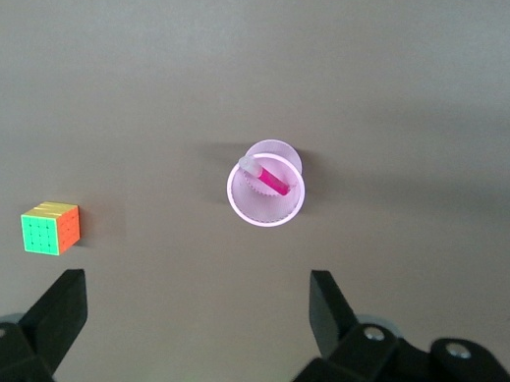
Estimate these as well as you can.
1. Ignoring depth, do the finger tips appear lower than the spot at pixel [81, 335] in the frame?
No
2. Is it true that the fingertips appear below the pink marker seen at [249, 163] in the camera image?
Yes
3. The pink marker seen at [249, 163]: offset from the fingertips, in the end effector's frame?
Right 0.040m, up 0.024m, forward 0.267m
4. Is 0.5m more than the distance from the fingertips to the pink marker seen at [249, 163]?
Yes
